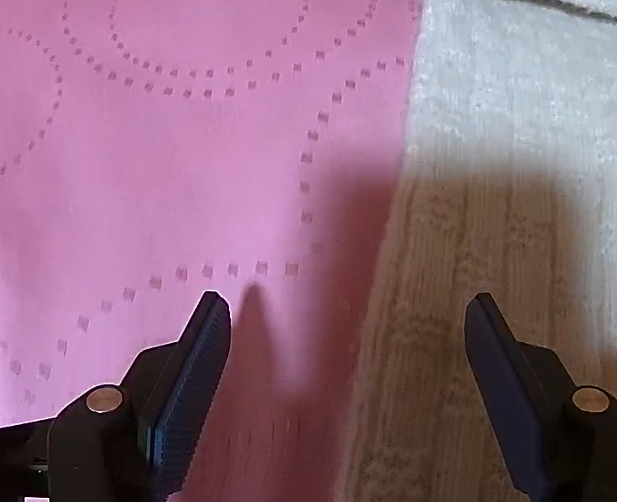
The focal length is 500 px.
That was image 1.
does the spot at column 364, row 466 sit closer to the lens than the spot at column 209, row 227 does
Yes
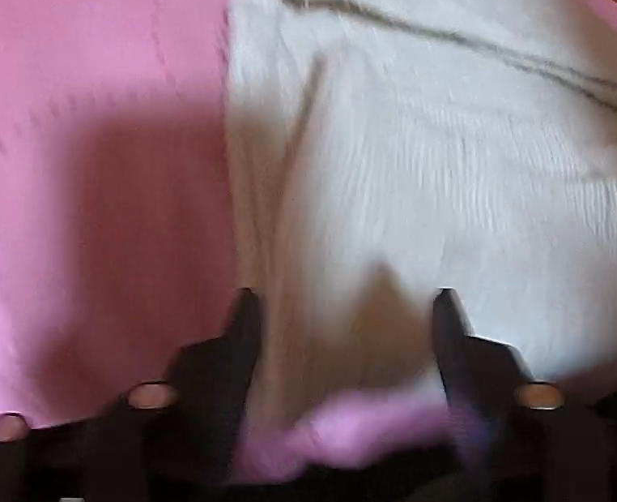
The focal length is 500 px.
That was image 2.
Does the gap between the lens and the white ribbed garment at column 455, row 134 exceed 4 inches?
Yes
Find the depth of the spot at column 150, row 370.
6.1 inches
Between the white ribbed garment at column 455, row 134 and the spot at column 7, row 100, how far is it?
7.9 inches
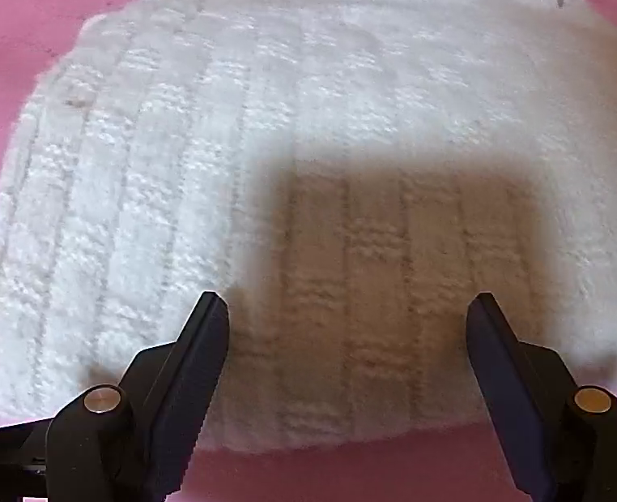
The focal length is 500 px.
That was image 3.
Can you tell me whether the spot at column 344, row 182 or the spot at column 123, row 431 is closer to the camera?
The spot at column 123, row 431
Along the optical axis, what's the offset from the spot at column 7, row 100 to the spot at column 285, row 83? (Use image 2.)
2.0 inches
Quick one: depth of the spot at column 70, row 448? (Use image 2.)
3.1 inches
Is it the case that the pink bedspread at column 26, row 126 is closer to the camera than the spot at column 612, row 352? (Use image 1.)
No
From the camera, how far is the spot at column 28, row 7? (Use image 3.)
10.6 inches
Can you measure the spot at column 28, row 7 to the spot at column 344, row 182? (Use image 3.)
10.8 inches
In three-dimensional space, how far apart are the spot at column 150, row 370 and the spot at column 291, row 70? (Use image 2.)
5.6 inches
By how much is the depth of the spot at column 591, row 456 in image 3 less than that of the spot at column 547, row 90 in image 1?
4.5 inches
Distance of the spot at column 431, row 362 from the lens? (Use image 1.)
5.1 inches
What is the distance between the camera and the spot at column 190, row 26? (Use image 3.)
7.4 inches
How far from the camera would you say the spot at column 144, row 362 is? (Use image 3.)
3.6 inches
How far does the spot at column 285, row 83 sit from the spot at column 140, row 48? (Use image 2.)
2.6 inches
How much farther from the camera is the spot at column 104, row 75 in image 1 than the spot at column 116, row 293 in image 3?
2.5 inches
